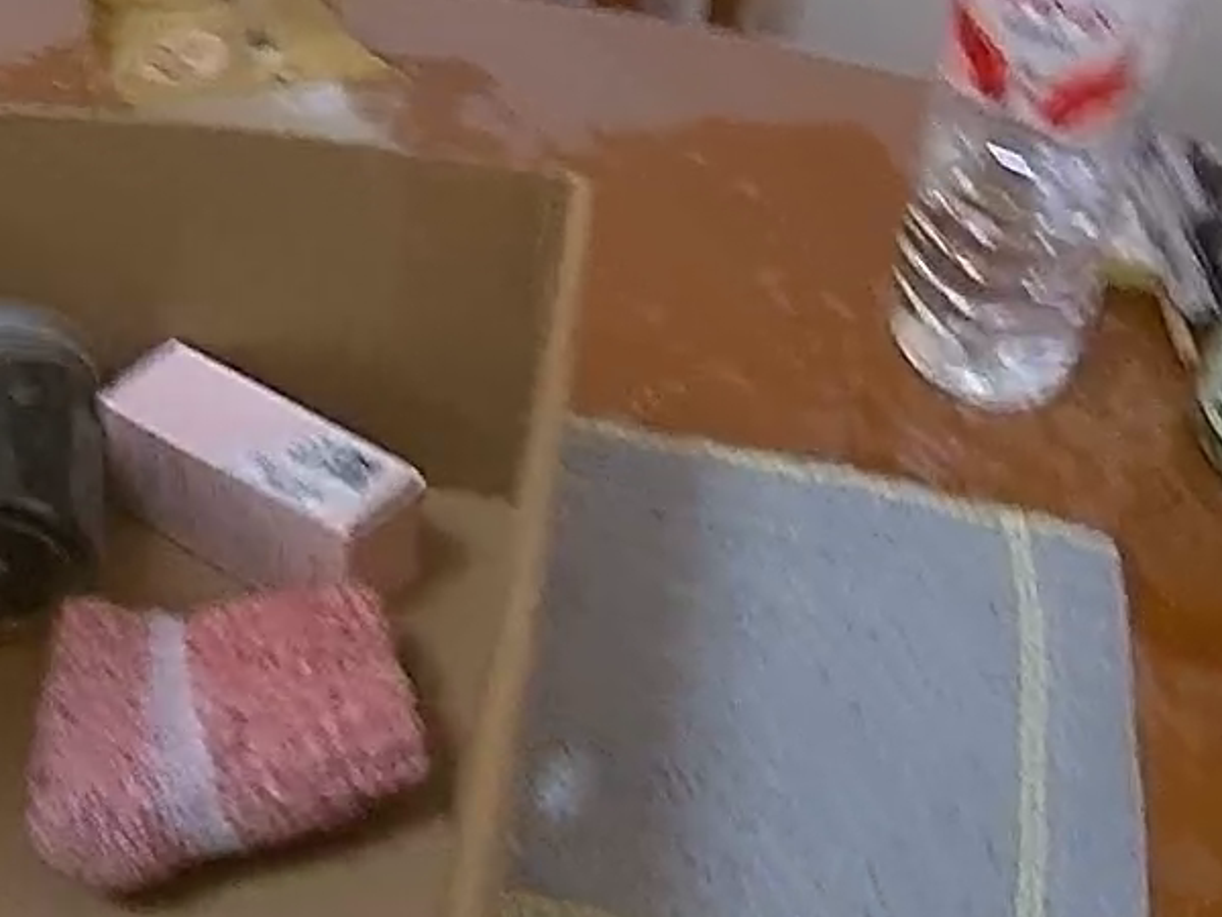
**To reach the dark jar near column 3, row 465 from the image centre, should the gripper move away from or towards the image's right edge?**
away from

**With x increasing rightward, is the step dx from the pink knitted cloth near column 223, row 730 to the image centre positive?**
yes

**If the photo were rotated a quarter turn counterclockwise, would the pink carton near column 273, row 486 end up nearer the bottom or top?**
bottom

